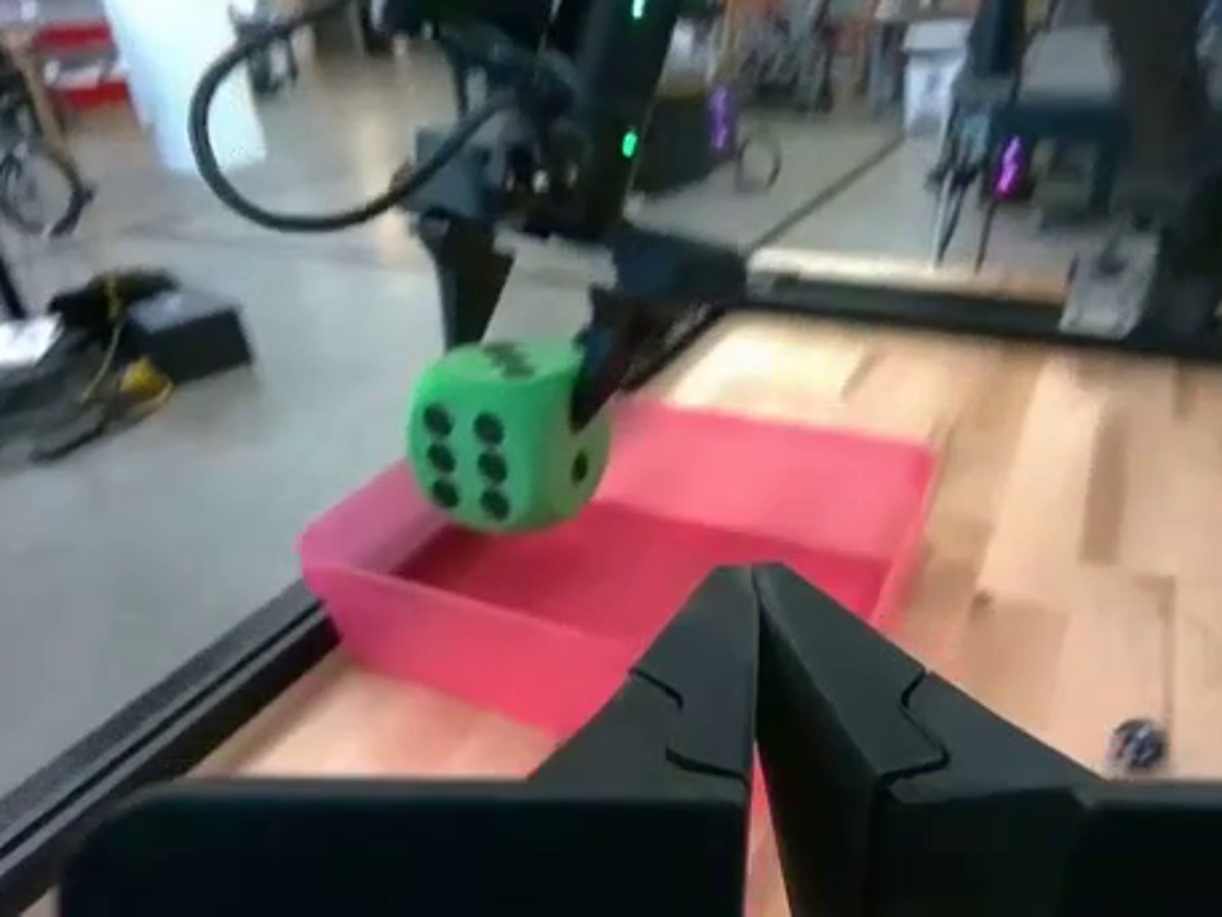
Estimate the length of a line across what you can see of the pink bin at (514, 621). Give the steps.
True size ~ 29.6 cm
Edge pixels: (344, 638), (935, 475)
Size in pixels = sqrt((935 - 344)**2 + (638 - 475)**2) = 613 px
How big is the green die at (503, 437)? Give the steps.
True size ~ 9.7 cm
Edge pixels: (410, 437), (611, 437)
Size in pixels = 611 - 410 = 201 px
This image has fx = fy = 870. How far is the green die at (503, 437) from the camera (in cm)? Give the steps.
Distance = focal length * true size / size in pixels = 870 * 9.7 / 201 = 42.0 cm
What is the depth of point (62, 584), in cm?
200.9
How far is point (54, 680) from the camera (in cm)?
171.9
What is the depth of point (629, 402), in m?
0.491
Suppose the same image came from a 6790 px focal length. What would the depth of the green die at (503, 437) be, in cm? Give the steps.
Distance = focal length * true size / size in pixels = 6790 * 9.7 / 201 = 327.7 cm
